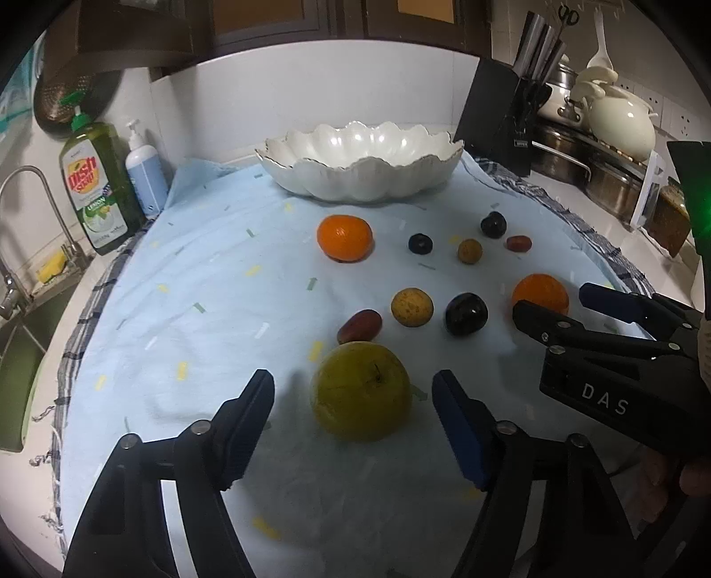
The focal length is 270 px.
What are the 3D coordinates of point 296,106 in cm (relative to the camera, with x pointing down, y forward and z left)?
(-34.7, 38.8, 10.0)

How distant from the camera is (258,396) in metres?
0.094

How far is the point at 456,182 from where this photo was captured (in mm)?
354

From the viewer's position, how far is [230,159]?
414 mm

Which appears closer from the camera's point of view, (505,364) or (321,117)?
(505,364)

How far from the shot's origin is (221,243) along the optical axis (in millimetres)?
268

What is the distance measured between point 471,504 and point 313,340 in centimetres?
13.3

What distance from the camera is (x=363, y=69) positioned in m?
0.367

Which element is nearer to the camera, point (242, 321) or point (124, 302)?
point (242, 321)

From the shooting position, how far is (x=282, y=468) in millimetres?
114

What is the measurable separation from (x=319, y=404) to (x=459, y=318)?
10.1 cm

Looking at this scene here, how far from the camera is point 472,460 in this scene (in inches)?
2.63

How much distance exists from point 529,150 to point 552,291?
0.413 metres

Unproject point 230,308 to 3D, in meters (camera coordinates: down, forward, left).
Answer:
(0.005, 0.198, 0.094)

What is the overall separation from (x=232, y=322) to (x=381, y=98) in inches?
19.30

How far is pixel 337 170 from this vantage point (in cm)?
24.3

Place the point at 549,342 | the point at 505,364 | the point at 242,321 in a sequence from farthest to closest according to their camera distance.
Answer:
the point at 242,321 → the point at 505,364 → the point at 549,342
